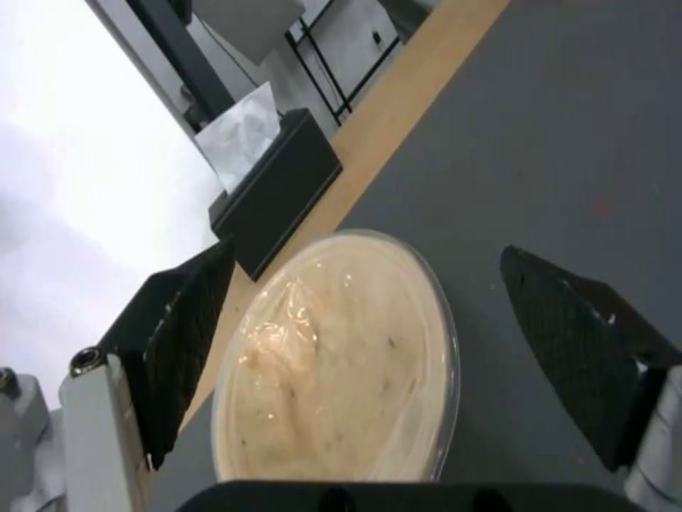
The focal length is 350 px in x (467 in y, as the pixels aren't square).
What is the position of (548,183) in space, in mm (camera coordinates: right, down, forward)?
(160, -42, 263)

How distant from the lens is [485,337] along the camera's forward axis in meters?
0.227

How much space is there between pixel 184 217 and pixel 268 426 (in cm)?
48.7

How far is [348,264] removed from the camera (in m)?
0.264

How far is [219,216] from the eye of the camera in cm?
50.5

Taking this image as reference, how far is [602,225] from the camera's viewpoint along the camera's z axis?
216 millimetres

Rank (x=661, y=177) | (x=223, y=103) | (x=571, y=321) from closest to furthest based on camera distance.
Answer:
(x=571, y=321) → (x=661, y=177) → (x=223, y=103)

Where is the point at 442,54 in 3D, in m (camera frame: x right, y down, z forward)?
(0.164, -0.246, 0.558)

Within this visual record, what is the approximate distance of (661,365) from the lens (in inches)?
2.76

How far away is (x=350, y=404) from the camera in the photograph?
0.781 feet

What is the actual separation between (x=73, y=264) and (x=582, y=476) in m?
0.726

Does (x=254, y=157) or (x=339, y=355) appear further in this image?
(x=254, y=157)

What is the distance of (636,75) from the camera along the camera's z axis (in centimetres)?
26.6

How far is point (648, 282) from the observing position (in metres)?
0.182

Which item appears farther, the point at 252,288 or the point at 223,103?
the point at 223,103

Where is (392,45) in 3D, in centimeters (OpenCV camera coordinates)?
(42.0, -129.1, 281.4)

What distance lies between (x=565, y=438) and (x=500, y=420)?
33mm

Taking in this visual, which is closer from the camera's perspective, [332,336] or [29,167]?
[332,336]

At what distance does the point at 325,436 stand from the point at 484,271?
14.7cm

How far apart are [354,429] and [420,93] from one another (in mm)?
422

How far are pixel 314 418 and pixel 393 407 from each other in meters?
0.061

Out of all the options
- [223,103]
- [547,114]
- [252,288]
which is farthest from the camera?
[223,103]

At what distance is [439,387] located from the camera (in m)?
0.146
